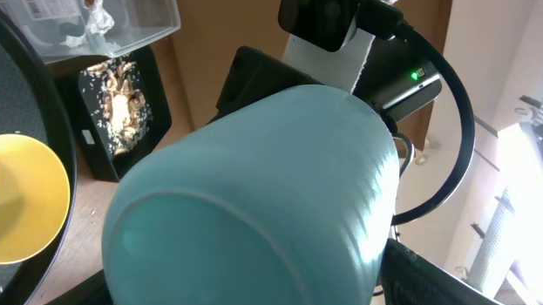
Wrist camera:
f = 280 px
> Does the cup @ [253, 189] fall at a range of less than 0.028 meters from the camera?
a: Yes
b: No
b
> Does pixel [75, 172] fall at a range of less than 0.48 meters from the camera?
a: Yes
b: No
a
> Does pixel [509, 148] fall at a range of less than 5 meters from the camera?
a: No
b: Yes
b
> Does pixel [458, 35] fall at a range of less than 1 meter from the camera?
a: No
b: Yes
a
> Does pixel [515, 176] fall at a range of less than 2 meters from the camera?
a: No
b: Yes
a
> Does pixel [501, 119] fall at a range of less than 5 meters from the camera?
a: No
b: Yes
b
